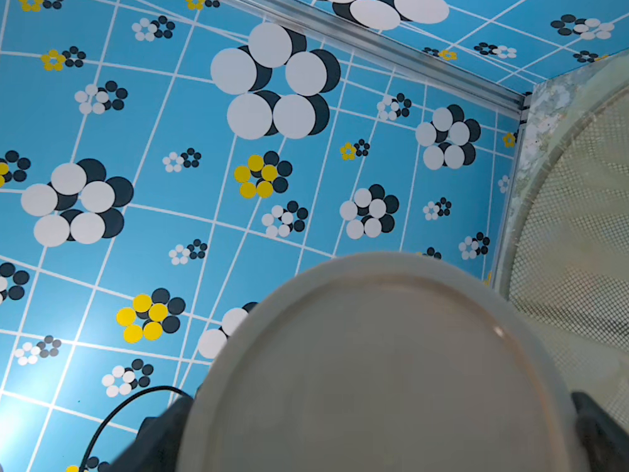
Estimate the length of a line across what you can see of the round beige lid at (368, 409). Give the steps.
True size ≈ 7.3 cm
Endpoints: (192, 409), (573, 409)
Size in the image = 573 − 192 = 381 px
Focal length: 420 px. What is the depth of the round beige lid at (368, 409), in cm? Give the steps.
Depth = focal length × true size / size in the image = 420 × 7.3 / 381 = 8.0 cm
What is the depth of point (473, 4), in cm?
64.7
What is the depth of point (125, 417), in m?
0.71
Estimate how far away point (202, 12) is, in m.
0.75
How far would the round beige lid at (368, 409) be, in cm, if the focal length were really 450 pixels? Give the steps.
Depth = focal length × true size / size in the image = 450 × 7.3 / 381 = 8.6 cm
